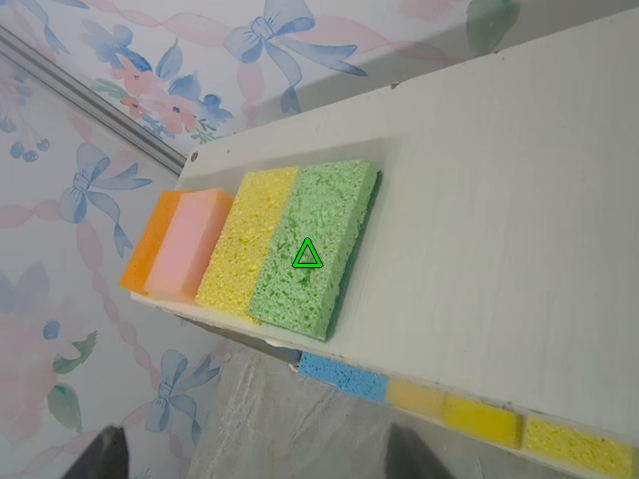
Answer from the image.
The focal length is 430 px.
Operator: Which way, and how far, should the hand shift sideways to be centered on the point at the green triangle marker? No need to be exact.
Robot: 0.04 meters right
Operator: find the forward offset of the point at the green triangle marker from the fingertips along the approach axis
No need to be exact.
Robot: 0.19 meters
